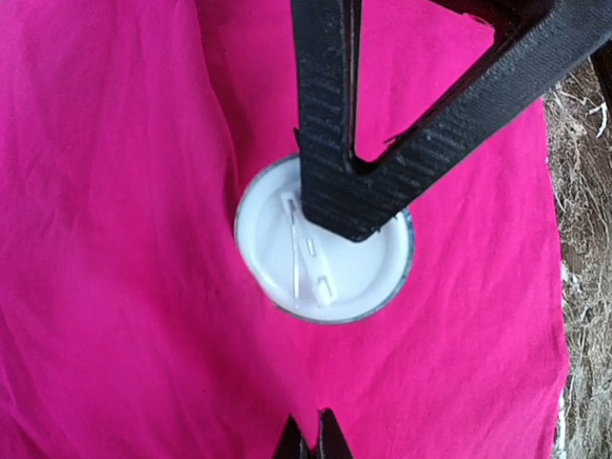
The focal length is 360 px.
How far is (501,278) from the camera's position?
16.2 centimetres

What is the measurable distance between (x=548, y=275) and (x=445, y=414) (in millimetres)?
96

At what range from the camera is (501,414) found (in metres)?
0.141

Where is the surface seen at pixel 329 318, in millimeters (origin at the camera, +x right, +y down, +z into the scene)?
(6, 22, 86)

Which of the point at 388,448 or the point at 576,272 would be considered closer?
the point at 388,448

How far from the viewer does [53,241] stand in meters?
0.133

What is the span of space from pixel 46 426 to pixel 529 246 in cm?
24.9

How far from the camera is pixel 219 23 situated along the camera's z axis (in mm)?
180

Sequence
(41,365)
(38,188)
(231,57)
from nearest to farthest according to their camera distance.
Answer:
(41,365) → (38,188) → (231,57)

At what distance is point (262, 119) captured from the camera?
0.166 m

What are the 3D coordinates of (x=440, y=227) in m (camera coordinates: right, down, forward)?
(0.064, -0.001, 0.165)

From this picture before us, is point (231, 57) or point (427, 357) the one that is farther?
point (231, 57)

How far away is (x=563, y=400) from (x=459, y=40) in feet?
0.762

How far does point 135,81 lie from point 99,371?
0.451 ft

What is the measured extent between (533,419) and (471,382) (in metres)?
0.048

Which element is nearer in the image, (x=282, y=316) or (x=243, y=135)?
(x=282, y=316)

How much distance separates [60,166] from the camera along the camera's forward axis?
0.143 m

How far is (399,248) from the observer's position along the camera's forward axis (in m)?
0.078

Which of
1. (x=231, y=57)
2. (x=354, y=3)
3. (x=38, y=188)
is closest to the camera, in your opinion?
(x=354, y=3)

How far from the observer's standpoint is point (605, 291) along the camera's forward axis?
0.175 metres

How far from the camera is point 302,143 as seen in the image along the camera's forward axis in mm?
70

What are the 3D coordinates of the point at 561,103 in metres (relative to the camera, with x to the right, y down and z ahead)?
(0.193, -0.095, 0.214)

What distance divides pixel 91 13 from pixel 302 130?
8.07 inches
